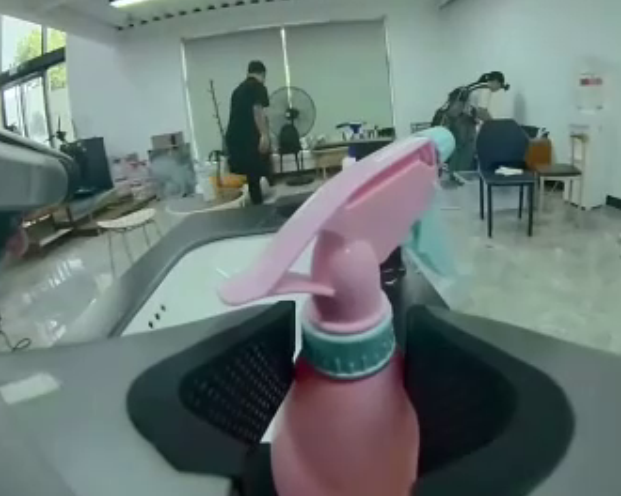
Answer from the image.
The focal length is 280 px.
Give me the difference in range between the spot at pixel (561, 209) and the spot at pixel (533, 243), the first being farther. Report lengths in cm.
roughly 25 cm
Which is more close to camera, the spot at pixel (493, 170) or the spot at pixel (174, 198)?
the spot at pixel (493, 170)
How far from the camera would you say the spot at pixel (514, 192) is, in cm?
roughly 206 cm
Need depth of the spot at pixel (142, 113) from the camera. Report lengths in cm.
roughly 406 cm
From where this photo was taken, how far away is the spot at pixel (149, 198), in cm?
roughly 412 cm
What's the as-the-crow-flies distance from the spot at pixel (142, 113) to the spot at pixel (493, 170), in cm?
roughly 503 cm
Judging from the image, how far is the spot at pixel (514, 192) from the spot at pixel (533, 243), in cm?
roughly 71 cm
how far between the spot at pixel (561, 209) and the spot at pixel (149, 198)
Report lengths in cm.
roughly 512 cm
